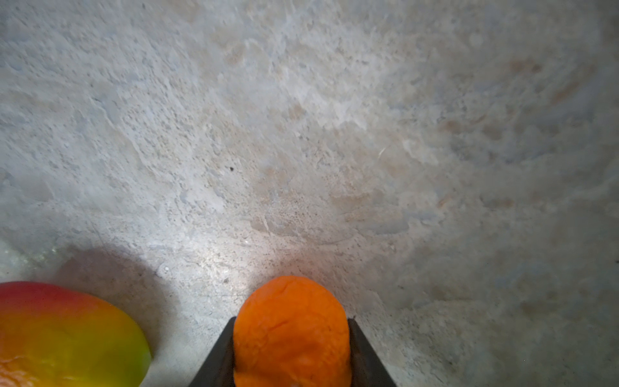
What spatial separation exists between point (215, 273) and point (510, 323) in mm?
143

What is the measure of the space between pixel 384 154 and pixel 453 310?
7.7 centimetres

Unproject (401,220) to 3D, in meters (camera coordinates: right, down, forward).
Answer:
(0.046, 0.006, 0.098)

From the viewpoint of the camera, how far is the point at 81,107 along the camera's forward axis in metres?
0.098

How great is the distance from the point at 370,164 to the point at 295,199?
3.6 centimetres

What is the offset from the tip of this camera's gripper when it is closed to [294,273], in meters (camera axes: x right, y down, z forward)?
(-0.001, -0.021, 0.010)

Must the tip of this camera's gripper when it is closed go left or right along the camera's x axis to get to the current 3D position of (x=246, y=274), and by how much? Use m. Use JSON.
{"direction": "left", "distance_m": 0.024}

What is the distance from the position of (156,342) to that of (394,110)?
0.156m

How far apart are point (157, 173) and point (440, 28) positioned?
0.436 ft

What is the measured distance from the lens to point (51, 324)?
0.082 meters

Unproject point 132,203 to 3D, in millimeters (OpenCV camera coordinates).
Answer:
(-79, -2, 103)

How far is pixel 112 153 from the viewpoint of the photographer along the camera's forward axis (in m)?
0.100

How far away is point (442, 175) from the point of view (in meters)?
0.094

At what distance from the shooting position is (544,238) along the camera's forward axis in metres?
0.096

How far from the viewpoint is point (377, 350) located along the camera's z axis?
4.25 inches

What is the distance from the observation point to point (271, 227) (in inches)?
4.00

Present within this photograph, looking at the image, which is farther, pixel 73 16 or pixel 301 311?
pixel 73 16

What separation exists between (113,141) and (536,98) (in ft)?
0.597

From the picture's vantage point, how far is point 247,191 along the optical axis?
0.327 feet

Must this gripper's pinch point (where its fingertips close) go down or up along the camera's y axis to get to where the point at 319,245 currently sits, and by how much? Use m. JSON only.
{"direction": "up", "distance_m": 0.033}

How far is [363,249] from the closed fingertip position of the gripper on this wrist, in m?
0.045

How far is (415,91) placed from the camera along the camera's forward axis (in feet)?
0.295

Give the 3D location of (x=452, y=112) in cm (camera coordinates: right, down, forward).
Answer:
(6.4, -3.7, 9.0)
